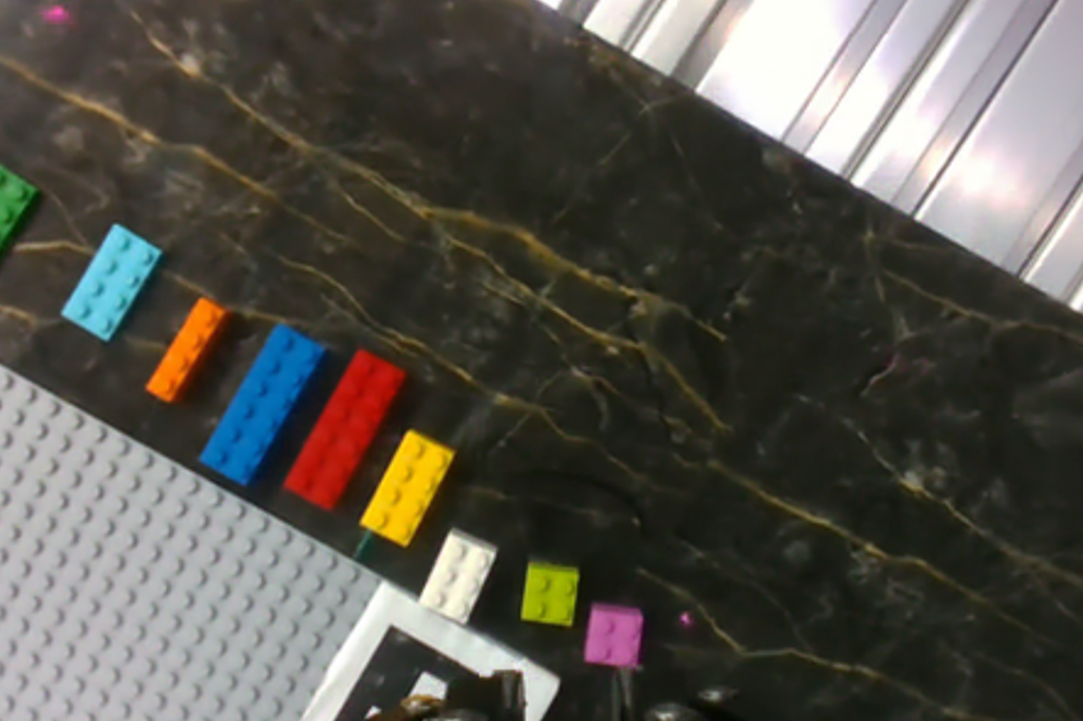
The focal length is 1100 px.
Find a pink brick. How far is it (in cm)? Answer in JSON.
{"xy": [612, 648], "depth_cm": 34.0}
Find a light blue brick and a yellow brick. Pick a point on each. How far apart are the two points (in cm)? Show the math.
Light blue brick: at (128, 257), depth ~ 33.4 cm
Yellow brick: at (394, 514), depth ~ 33.5 cm
Difference in the image plane ~ 11.1 cm
Depth difference = 33.5 - 33.4 = 0.1 cm
Distance = sqrt(difference in the image plane**2 + depth difference**2) = sqrt(11.1**2 + 0.1**2) = 11.1 cm
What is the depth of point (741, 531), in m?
0.35
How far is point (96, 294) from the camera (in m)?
0.33
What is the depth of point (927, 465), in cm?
35.0
